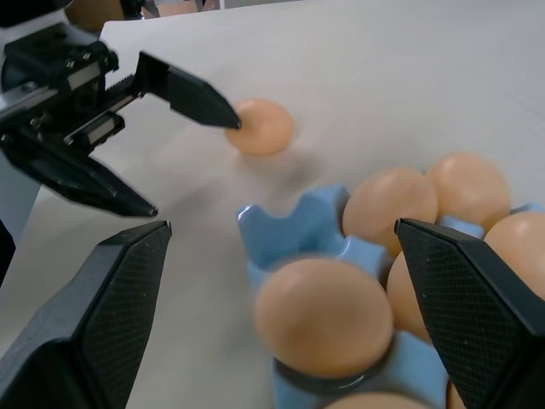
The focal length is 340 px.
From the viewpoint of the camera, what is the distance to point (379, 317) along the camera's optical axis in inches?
4.43

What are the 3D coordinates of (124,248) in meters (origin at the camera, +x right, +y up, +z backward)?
(-0.031, -0.010, -0.073)

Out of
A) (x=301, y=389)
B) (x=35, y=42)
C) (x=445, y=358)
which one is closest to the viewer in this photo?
(x=445, y=358)

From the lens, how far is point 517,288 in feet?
0.204

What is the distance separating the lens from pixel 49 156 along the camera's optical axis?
0.487 feet

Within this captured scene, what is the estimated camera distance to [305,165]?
244 millimetres

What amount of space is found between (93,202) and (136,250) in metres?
0.088

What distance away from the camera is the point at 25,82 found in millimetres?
155

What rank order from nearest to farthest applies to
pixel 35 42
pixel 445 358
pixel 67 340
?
pixel 67 340 → pixel 445 358 → pixel 35 42

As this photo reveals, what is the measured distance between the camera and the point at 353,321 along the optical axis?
0.361 ft

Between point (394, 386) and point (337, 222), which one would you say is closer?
point (394, 386)

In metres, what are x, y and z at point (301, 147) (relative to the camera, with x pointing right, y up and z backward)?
(0.026, 0.043, -0.258)

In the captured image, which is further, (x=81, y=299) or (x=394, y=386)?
(x=394, y=386)

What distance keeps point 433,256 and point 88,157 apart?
5.69 inches

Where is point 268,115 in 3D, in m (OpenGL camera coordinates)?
(0.001, 0.058, -0.220)

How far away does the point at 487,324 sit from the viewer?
6.3 cm

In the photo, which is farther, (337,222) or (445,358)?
(337,222)

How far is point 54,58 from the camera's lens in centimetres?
15.5

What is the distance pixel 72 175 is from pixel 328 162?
0.164m

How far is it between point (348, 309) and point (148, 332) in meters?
0.063

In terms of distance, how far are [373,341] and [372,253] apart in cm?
4.3

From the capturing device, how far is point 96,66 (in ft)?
0.556

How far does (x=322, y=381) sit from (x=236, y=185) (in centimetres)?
14.8
